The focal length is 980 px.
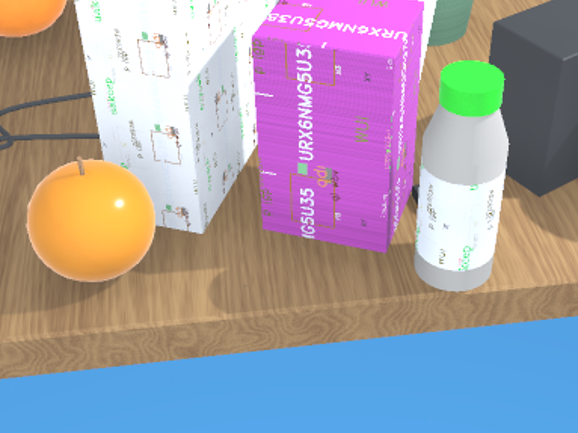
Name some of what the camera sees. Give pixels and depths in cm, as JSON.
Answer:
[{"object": "box", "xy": [562, 88], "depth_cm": 53.1}, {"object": "bottle", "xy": [462, 178], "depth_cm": 46.9}]

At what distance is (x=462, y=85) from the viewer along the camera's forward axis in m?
0.451

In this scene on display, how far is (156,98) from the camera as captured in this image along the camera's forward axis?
1.668 feet

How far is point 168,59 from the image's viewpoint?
1.611 ft

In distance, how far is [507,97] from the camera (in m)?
0.567

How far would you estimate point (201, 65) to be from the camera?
513 mm

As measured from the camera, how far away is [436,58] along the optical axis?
0.709 metres

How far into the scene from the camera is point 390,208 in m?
0.526

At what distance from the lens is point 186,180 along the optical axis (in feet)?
1.760
